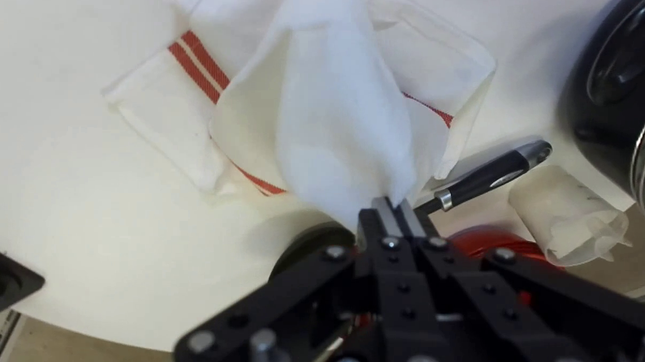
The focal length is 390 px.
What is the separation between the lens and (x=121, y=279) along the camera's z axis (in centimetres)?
46.7

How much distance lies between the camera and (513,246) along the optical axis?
479mm

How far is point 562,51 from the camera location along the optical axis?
36.4cm

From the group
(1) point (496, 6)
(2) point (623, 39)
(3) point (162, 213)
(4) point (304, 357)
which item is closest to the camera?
(4) point (304, 357)

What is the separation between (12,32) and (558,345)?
0.374 meters

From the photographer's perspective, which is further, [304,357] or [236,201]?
[236,201]

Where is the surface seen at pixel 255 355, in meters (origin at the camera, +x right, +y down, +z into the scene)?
(-0.015, 0.038, 0.086)

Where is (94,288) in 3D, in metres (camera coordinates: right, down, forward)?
(-0.275, 0.130, 0.472)

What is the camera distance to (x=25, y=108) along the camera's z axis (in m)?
0.324

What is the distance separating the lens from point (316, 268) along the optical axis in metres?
0.113

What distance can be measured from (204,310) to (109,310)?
0.117m

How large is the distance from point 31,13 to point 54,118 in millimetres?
87

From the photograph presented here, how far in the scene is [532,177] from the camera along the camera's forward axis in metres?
0.443

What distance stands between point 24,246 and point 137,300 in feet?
0.465

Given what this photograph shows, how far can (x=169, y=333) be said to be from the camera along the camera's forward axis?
55.2 cm

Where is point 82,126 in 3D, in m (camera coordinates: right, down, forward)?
(-0.210, -0.047, 0.341)

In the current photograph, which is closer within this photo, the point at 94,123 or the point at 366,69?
the point at 366,69

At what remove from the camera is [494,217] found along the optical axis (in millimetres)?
491

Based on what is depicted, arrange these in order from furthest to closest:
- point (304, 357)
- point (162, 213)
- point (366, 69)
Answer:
point (162, 213)
point (366, 69)
point (304, 357)

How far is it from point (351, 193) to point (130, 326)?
1.593 feet

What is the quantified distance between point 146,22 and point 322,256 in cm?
26.5

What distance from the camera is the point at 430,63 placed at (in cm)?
35.0

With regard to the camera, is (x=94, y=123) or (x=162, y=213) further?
(x=162, y=213)
